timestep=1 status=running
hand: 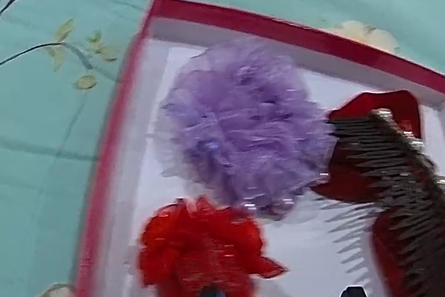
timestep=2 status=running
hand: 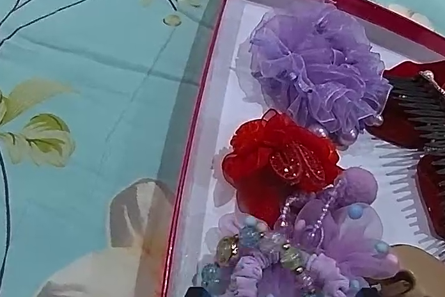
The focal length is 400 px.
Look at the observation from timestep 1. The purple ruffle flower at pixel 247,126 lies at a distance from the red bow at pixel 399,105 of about 10 cm.
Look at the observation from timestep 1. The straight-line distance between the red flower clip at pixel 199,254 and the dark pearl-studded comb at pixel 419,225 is 11 cm.
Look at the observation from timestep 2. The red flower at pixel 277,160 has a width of 4 cm.
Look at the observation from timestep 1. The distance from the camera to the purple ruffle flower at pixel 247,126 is 17 cm.
